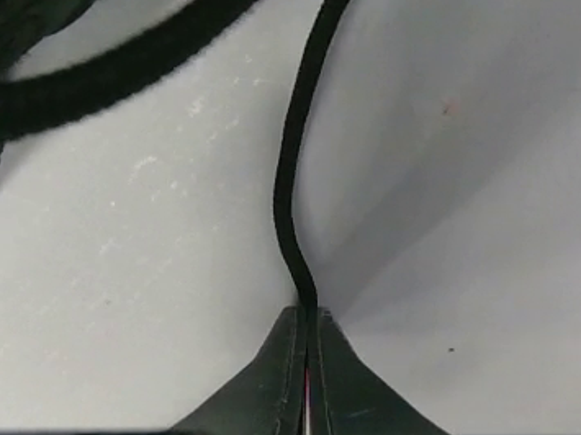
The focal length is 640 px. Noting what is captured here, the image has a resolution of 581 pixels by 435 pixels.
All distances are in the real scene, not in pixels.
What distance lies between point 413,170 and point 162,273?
6.2 cm

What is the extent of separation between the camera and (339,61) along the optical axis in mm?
131

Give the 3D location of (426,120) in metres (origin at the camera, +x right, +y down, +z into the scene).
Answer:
(0.028, -0.020, 0.133)

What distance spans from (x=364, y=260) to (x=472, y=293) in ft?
0.086

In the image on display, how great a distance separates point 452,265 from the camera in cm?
14.3

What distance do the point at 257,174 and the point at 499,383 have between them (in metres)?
0.077

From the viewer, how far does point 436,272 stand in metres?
0.144

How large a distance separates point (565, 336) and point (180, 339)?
9.1 cm

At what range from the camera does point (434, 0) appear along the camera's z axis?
126 millimetres

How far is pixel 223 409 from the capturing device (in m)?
0.086

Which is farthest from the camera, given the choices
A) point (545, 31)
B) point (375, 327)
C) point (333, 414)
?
point (375, 327)

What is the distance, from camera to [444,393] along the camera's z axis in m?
0.154

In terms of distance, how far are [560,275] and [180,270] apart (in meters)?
0.087

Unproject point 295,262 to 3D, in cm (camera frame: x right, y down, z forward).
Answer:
(0.1, 1.0, 14.4)

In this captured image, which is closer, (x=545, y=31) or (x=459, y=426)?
(x=545, y=31)

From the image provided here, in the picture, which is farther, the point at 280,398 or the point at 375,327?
the point at 375,327

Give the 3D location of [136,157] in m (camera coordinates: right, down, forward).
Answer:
(-0.033, -0.013, 0.141)

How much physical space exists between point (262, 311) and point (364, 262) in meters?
0.027

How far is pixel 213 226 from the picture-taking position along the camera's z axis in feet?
0.474

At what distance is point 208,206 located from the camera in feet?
0.469

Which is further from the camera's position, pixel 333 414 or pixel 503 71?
pixel 503 71

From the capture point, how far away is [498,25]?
4.96 inches

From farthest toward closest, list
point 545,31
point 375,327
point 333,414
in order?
point 375,327, point 545,31, point 333,414
